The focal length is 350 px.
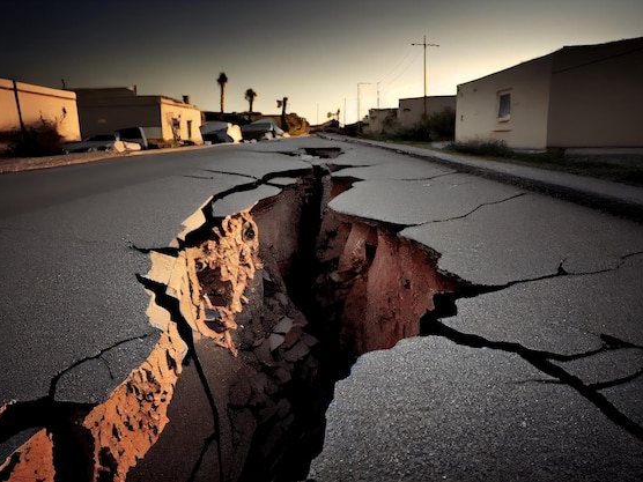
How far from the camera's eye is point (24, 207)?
325cm

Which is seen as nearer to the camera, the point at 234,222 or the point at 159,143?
the point at 234,222

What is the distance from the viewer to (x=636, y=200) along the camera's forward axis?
3.38 meters

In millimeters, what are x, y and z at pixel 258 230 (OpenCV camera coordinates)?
(-833, -138, 4609)

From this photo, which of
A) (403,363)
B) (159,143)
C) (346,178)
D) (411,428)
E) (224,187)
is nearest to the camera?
(411,428)

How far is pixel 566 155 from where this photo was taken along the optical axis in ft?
31.7

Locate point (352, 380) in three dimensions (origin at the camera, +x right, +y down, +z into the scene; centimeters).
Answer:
(11, 50, 125)

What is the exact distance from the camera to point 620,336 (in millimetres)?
1392

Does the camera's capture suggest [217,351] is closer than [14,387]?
No

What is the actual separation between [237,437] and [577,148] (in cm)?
1170

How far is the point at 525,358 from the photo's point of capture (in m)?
1.30

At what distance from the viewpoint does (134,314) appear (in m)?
1.62

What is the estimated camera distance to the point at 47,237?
2478mm

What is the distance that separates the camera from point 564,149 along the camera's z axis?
10221mm

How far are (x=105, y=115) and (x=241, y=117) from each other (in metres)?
20.5

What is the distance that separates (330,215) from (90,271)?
11.1 ft

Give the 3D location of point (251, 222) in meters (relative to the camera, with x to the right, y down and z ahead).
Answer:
(-0.86, -0.23, 4.30)

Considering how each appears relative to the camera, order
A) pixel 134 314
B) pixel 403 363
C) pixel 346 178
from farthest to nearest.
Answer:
pixel 346 178 > pixel 134 314 > pixel 403 363

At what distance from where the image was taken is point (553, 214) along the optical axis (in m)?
3.19

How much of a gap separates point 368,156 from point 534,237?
5931 millimetres

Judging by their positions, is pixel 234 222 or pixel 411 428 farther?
pixel 234 222

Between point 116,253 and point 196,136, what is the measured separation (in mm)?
22221

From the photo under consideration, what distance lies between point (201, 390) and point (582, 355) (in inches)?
80.0
